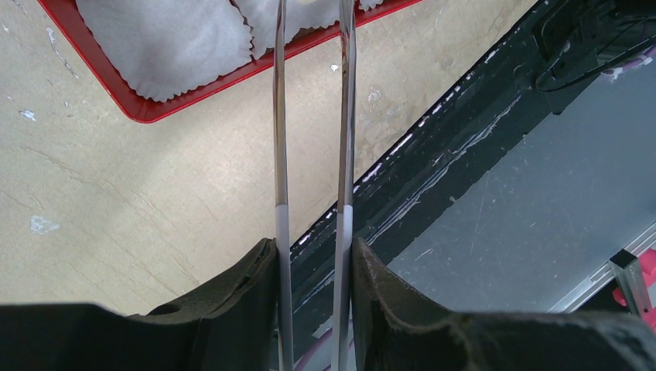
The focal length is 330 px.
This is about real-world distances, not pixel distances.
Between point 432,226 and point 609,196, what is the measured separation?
31.4 cm

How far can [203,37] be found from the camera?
8.69 inches

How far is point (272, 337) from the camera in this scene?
12.4 centimetres

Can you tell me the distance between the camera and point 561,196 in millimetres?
445

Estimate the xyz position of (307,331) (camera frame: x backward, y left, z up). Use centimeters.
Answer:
(-39.9, 3.1, -17.3)

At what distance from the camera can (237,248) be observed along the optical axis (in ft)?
1.045

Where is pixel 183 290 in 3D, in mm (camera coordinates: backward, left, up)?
(-320, 145, -98)

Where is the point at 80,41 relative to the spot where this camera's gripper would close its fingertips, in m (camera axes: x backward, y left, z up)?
(-0.017, 0.119, 0.099)

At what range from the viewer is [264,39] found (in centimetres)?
22.1

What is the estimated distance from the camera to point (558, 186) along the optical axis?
434mm

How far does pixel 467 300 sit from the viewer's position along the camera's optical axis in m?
0.489

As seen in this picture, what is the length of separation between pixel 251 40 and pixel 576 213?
50.3 cm

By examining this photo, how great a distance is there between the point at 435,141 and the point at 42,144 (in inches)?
12.66

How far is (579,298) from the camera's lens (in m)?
0.620

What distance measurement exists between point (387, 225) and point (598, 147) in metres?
0.305

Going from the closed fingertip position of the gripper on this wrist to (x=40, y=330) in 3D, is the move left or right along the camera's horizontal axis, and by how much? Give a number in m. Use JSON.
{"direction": "left", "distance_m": 0.020}

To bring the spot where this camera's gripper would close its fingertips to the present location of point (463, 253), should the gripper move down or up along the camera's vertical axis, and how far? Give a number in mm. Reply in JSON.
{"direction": "down", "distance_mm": 59}

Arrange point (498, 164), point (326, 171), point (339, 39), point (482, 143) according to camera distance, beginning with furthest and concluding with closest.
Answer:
point (498, 164) > point (482, 143) > point (326, 171) > point (339, 39)

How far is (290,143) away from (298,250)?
11.7 centimetres

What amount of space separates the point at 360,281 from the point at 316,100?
0.670 ft

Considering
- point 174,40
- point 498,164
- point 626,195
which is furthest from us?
point 626,195

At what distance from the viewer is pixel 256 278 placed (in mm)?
96

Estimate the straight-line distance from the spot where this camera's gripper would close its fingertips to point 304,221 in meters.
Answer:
0.184

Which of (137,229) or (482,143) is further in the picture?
(482,143)

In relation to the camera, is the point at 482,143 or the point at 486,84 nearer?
the point at 486,84

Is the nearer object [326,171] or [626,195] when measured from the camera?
[326,171]

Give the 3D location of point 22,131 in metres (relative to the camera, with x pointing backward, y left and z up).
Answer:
(-0.217, 0.204, 0.037)
